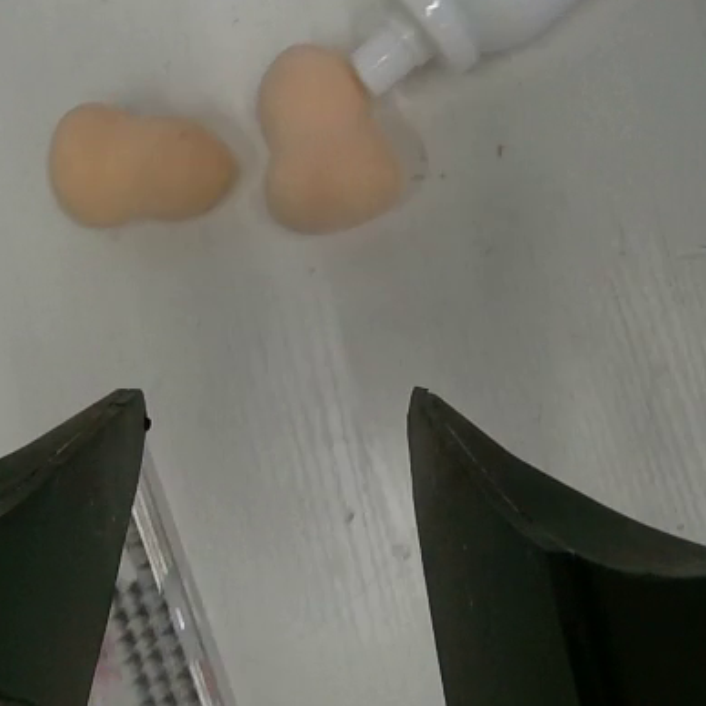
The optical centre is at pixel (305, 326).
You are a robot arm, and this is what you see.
- Identify the packet and give its position relative to the camera as x, y, z in cm, using the axes x right, y down, z forward.
= (-5.6, 12.1, 25.5)
- Could you estimate the x, y, z coordinates of the sponges relative to the camera? I'd like them in cm, and the axes are x right, y down, z forward.
= (-4.9, -4.6, 21.3)
